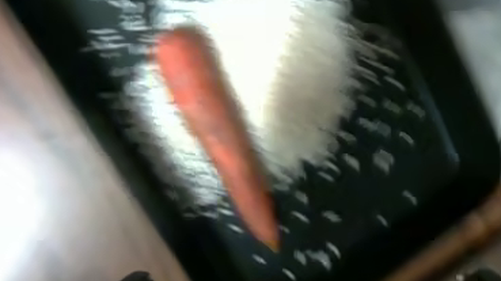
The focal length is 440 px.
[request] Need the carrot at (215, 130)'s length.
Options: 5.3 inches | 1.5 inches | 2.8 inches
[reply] 5.3 inches
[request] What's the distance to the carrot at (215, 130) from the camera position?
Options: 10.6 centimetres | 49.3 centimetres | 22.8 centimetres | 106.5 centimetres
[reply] 22.8 centimetres
